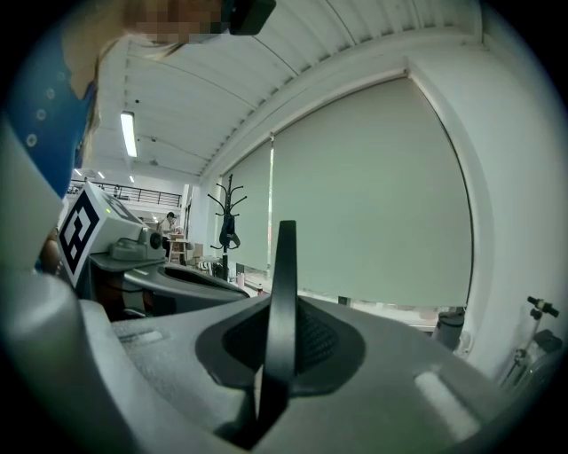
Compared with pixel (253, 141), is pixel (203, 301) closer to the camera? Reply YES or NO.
YES

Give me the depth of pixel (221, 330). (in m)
0.05 meters

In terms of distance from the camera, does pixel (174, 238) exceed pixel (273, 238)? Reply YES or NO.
YES

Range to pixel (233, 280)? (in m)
1.83 meters

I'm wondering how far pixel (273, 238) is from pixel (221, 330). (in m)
1.48 meters

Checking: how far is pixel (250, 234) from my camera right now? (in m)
1.84 meters

